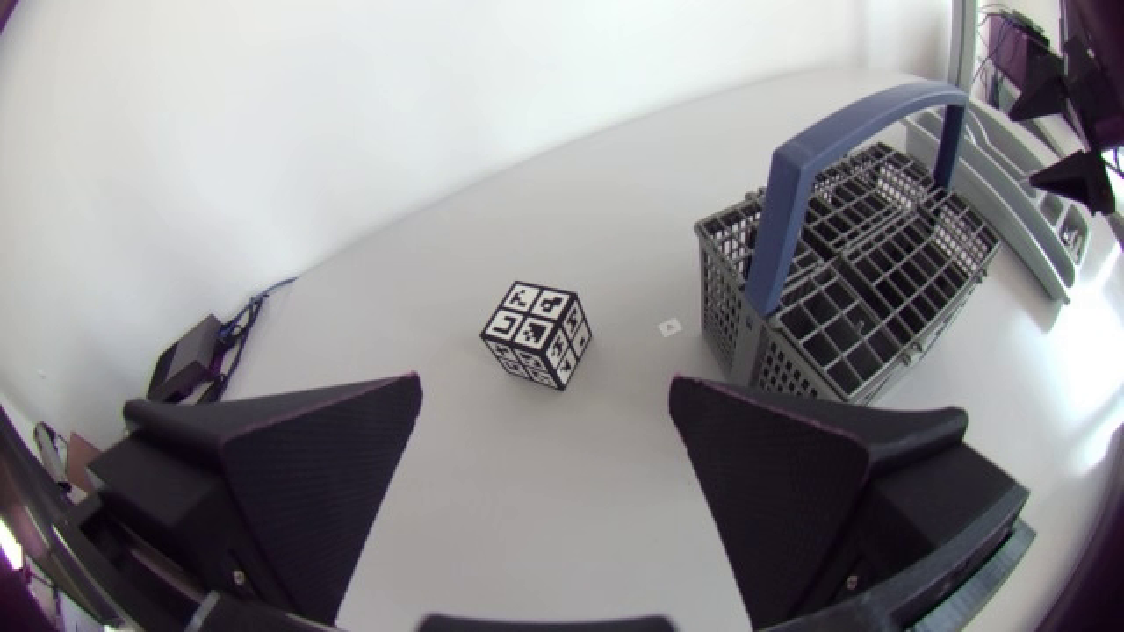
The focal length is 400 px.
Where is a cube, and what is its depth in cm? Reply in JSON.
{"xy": [536, 334], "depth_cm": 29.7}
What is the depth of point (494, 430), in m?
0.32
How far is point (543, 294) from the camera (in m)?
0.32
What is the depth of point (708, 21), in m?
0.52
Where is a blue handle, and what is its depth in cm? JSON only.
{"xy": [829, 139], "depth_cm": 12.0}
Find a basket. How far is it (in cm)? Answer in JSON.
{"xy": [817, 332], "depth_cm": 16.4}
